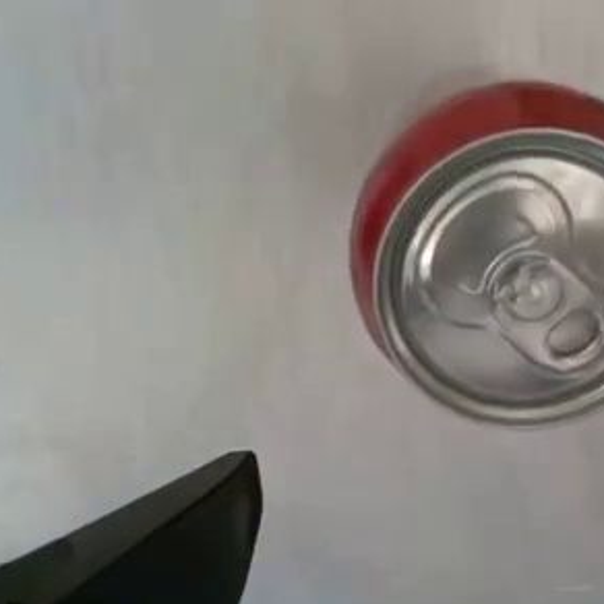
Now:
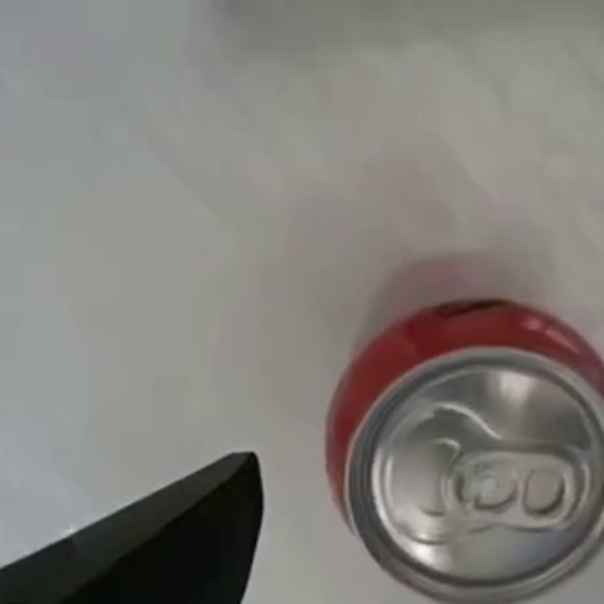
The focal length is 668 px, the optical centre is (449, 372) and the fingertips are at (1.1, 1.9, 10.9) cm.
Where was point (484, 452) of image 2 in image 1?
[547, 255]
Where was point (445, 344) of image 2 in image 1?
[555, 119]
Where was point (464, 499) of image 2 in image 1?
[498, 288]
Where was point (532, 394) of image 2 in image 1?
out of view
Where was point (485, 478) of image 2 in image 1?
[534, 285]
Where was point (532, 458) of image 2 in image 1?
[586, 293]
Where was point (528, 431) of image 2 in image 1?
[596, 261]
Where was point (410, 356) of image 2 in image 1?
[513, 117]
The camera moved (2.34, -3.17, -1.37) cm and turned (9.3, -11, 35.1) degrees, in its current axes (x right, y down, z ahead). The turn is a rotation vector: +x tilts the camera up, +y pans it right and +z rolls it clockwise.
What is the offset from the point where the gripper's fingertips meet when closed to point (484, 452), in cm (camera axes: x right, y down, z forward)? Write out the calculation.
Same point in image 1: (547, 255)
Lens distortion: small
With the camera's turn undone = (547, 255) rotated by (-9.3, 11, -35.1) degrees = (616, 282)
Shift in y = 282 - 452 = -170 px
Pixels from centre = 282 - 372 = -90 px
Depth = (focal length * move down - pixels from centre * move ahead) / shift = (668 * (-3.17) - (-90) * (-1.37)) / (-170) = (-2117.56 - 123.3) / (-170) = -2240.86 / (-170) = 13.2 cm
Right of the camera = (x - centre x) * depth / focal length = (484 - 449) * 13.2 / 668 = 0.7 cm
Down from the camera = (y - centre y) * depth / focal length = (452 - 372) * 13.2 / 668 = 1.6 cm
Offset = (right, down, depth) - fingertips = (0.7, 1.6, 13.2) - (1.1, 1.9, 10.9) = (-0.4, -0.3, 2.3) cm
Would the fingertips close on that exact spot? no
